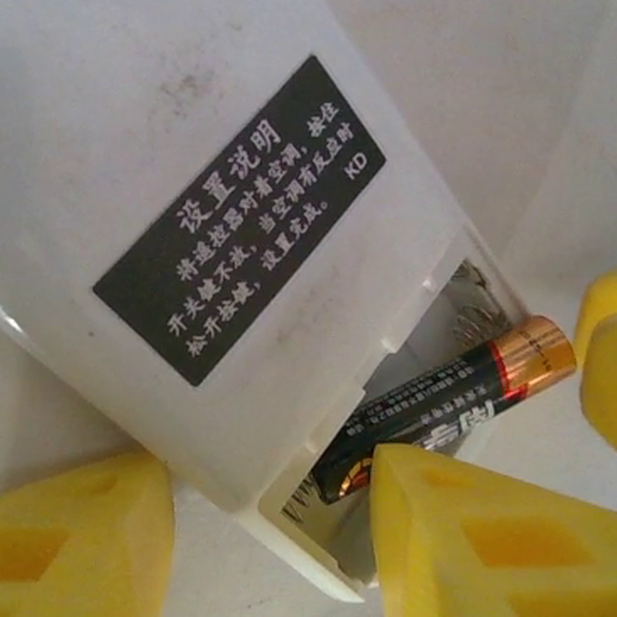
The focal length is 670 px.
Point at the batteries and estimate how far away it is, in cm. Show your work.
Position in the image: (460, 401)
Endpoints: (421, 376), (455, 440)
Span in pixels = √((455 - 421)² + (440 - 376)²) = 72 px
Physical span ≈ 1.0 cm
Depth = focal length · physical span / span in pixels = 670 · 1.0 / 72 = 9.3 cm
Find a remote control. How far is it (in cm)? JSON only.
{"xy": [103, 131], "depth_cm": 6.5}
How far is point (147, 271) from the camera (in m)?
0.069
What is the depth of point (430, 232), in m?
0.091
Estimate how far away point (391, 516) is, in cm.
8.1
